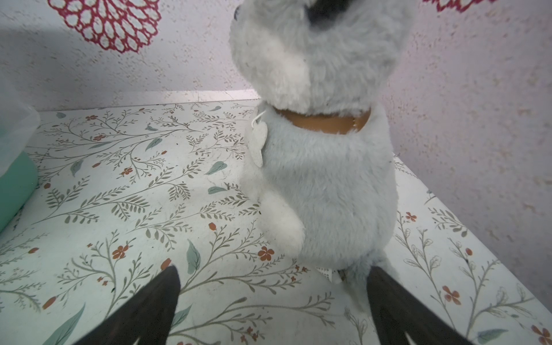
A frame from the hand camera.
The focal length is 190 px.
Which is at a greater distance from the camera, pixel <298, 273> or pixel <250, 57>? pixel <298, 273>
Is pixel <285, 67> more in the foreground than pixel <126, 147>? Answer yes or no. Yes
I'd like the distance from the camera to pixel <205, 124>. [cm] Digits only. 34.8
